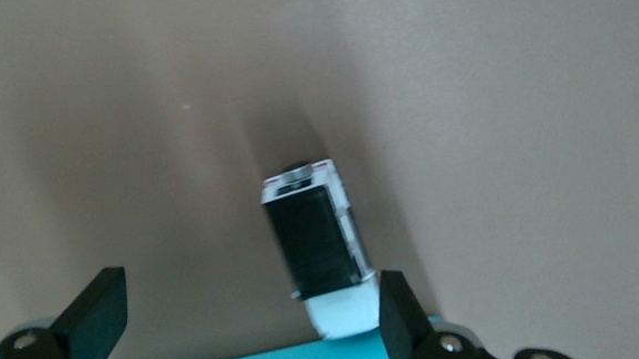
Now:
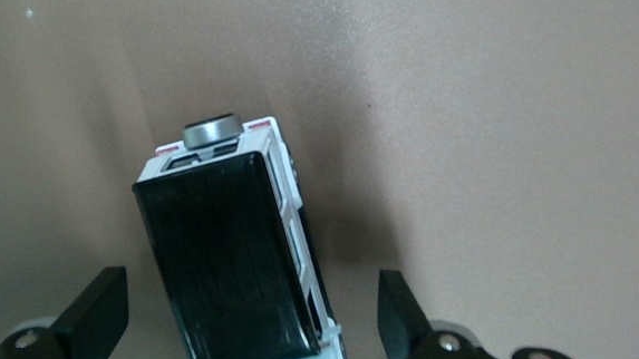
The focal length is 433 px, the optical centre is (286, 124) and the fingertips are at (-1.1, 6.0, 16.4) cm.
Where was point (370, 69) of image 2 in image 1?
[379, 115]
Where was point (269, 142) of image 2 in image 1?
[328, 177]
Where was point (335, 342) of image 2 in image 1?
[373, 277]
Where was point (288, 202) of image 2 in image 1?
[340, 206]
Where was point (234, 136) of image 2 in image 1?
[309, 175]
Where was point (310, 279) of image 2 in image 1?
[356, 243]
